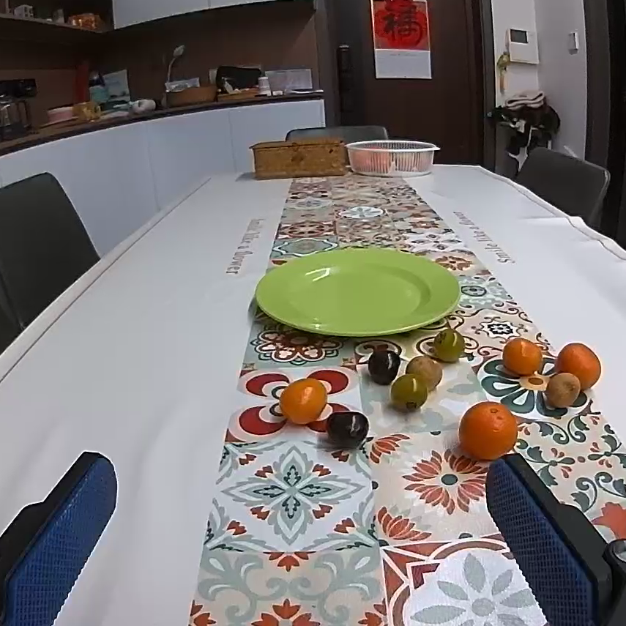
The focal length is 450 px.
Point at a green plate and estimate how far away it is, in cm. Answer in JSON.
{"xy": [348, 291], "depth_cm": 50.0}
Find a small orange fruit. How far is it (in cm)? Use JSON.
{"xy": [576, 357], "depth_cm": 31.0}
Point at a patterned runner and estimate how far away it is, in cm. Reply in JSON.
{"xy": [369, 625], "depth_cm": 18.2}
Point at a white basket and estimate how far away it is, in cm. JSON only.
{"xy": [385, 159], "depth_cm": 114.7}
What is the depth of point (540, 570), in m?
0.07
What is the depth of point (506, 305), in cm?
45.7
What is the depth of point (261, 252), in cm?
65.2
